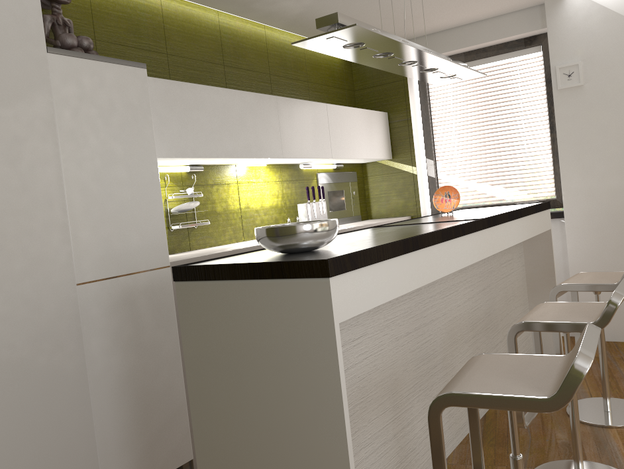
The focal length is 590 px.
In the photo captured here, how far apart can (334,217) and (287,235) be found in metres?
3.15

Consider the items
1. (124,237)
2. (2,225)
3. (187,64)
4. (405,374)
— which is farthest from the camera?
(187,64)

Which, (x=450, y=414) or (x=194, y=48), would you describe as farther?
(x=194, y=48)

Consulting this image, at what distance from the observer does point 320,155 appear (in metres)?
4.45

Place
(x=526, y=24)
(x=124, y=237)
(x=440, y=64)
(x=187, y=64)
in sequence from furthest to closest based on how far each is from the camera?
(x=526, y=24), (x=187, y=64), (x=440, y=64), (x=124, y=237)

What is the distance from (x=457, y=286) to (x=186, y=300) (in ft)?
5.28

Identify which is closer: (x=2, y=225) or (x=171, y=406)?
(x=2, y=225)

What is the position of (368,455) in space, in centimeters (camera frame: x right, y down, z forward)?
(22, 84, 225)

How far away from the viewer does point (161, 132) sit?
3164 mm

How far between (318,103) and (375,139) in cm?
91

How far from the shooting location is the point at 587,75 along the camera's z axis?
4380 mm

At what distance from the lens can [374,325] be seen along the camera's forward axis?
235 centimetres

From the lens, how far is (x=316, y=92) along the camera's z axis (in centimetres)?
507

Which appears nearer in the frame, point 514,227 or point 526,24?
point 514,227

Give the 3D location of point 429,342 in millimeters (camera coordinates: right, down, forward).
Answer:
(557, 511, 2782)

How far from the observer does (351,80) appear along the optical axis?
5587mm

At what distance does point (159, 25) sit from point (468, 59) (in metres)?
2.77

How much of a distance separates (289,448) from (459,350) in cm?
148

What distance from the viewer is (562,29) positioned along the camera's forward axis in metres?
4.44

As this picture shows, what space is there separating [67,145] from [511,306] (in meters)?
2.88

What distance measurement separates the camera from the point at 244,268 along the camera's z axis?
1.90 m

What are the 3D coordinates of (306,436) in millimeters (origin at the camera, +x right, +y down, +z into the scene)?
(-17, 626, 1834)

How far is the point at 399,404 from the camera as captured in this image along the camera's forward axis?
8.16 feet
